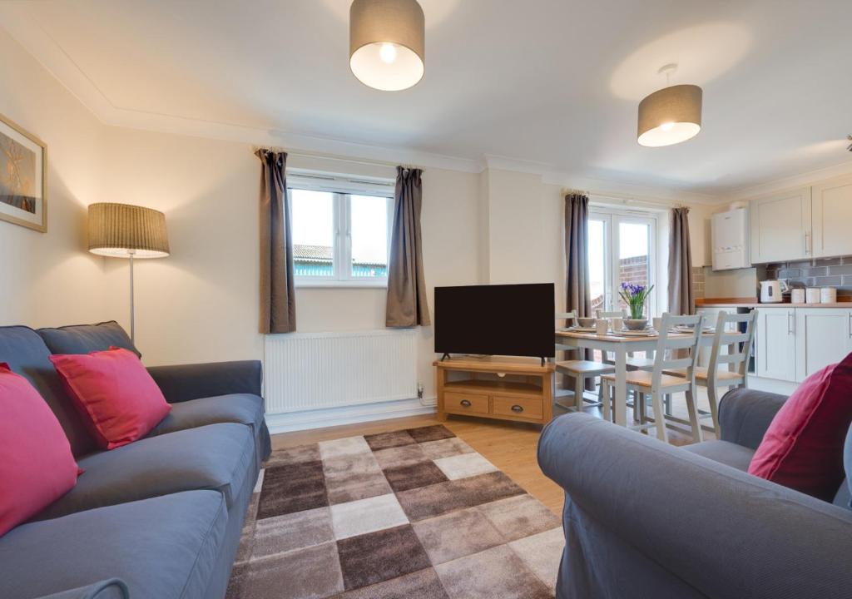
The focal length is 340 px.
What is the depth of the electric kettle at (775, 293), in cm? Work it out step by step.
Edges: (760, 288), (789, 288)
Actual size ≈ 35.5 cm
Size in the image = 789 - 760 = 29 px
Depth = focal length * actual size / size in the image = 340 * 35.5 / 29 = 416.2 cm
